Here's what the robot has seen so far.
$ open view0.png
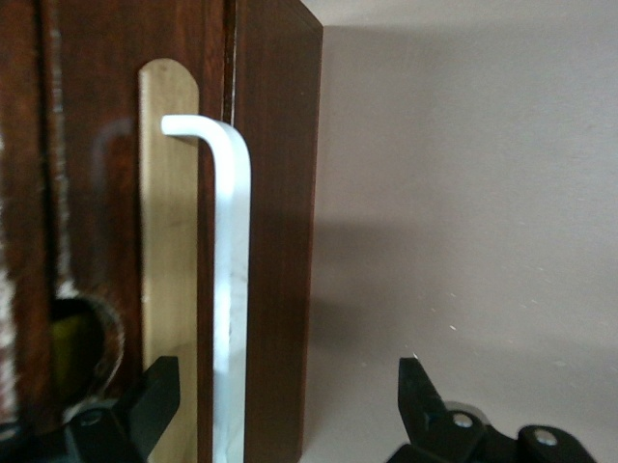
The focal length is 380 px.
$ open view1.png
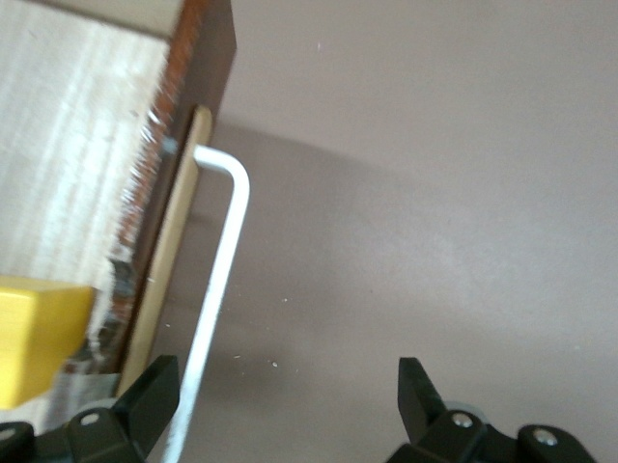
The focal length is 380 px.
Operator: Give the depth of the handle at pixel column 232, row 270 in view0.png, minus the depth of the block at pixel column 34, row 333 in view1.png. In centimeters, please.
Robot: -2.2 centimetres
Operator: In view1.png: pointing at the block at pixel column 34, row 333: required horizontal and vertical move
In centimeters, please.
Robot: 10.7 centimetres to the left / 2.1 centimetres up
